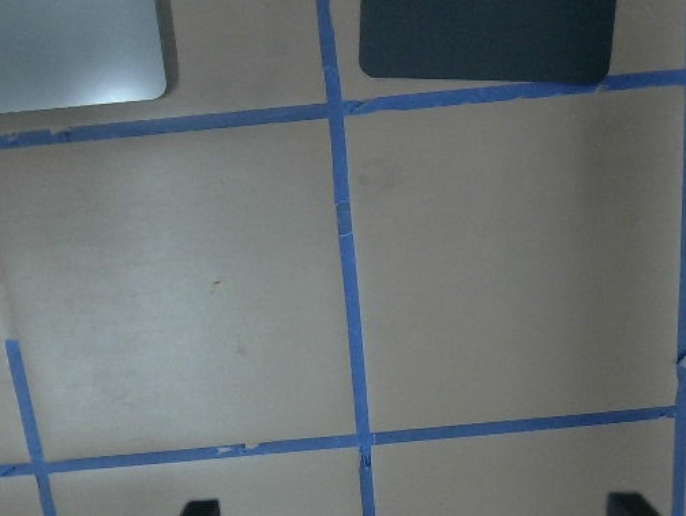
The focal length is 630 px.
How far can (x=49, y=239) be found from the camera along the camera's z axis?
44.9cm

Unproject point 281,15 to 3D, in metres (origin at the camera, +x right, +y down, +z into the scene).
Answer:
(-0.040, -0.157, 0.418)

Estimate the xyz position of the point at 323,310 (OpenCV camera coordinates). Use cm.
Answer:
(-1.4, 3.8, 45.4)

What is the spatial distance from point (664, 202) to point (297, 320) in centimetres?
26.9

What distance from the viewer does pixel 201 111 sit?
1.412 feet

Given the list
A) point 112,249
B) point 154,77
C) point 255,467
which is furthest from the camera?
point 255,467

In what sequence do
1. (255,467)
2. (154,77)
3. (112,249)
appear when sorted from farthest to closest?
(255,467) → (112,249) → (154,77)

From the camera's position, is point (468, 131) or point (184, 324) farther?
point (184, 324)

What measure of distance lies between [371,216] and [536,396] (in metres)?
0.18

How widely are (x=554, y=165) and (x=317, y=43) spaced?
0.18 m

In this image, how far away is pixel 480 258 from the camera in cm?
44.5

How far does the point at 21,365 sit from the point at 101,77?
215mm

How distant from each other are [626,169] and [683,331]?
0.13 m

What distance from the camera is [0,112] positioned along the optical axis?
427 mm

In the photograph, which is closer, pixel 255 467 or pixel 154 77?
pixel 154 77

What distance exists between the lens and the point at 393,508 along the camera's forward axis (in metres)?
0.48

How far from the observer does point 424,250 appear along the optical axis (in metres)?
0.45

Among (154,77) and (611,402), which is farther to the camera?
(611,402)

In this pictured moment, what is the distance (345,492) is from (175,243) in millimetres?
226

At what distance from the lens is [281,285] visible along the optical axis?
0.45 meters

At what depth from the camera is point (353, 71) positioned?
16.67 inches

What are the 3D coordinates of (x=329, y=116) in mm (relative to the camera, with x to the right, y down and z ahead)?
(-9, -94, 429)

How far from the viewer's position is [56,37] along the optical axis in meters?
0.42
